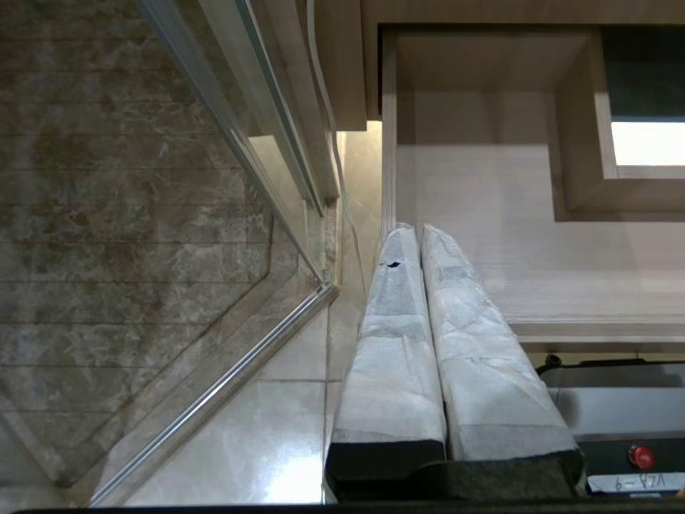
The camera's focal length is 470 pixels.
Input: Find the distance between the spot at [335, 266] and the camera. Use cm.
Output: The spot at [335, 266] sits about 83.5 cm away.
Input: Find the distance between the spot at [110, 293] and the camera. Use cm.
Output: The spot at [110, 293] sits about 84.3 cm away.
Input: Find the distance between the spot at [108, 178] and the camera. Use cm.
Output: The spot at [108, 178] sits about 90.6 cm away.
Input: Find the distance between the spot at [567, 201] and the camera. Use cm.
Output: The spot at [567, 201] sits about 61.6 cm away.
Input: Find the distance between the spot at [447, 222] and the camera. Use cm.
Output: The spot at [447, 222] sits about 63.3 cm away.
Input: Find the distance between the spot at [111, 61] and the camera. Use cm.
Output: The spot at [111, 61] sits about 97.0 cm away.
